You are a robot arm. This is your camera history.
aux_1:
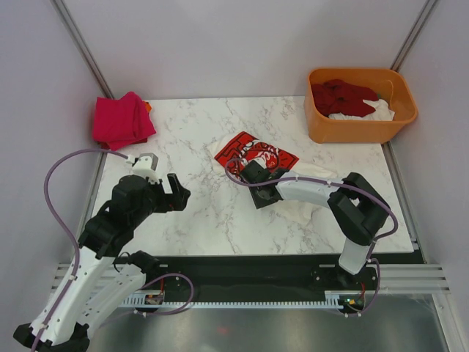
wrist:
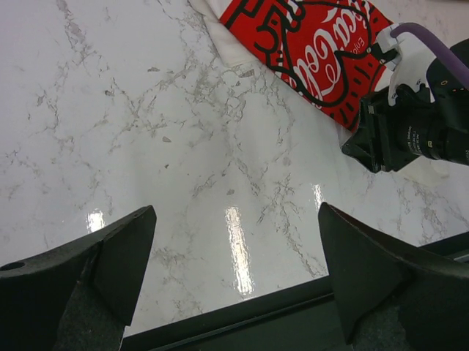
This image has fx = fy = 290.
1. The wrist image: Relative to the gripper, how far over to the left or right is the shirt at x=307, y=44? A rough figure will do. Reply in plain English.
For the shirt at x=307, y=44: 0.10 m to the right.
